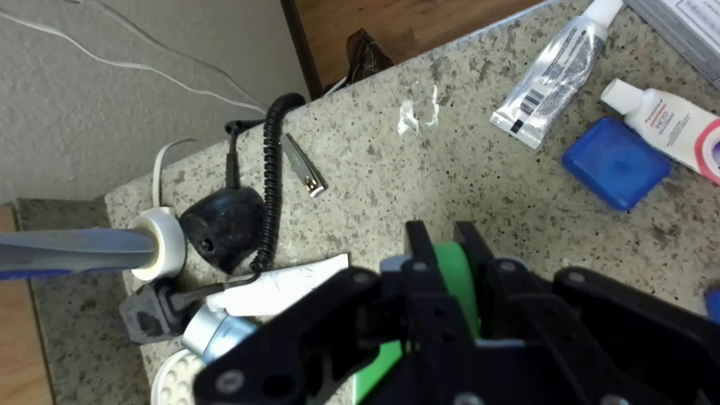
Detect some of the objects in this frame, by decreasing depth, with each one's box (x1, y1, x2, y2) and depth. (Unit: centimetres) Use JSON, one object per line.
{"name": "white soap dish", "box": [151, 349, 204, 405], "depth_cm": 34.3}
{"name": "black power adapter", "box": [119, 278, 225, 345], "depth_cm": 32.0}
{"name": "nail clipper", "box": [281, 133, 326, 197], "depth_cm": 31.5}
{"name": "black power adapter", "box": [180, 93, 305, 282], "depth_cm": 30.9}
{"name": "black charger", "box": [180, 121, 264, 274], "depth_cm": 30.8}
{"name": "white tube", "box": [206, 254, 349, 317], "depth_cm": 30.6}
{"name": "white tube", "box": [490, 0, 623, 149], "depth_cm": 27.9}
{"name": "blue dental floss container", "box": [561, 117, 670, 210], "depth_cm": 25.5}
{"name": "white tube", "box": [601, 79, 720, 185], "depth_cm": 25.3}

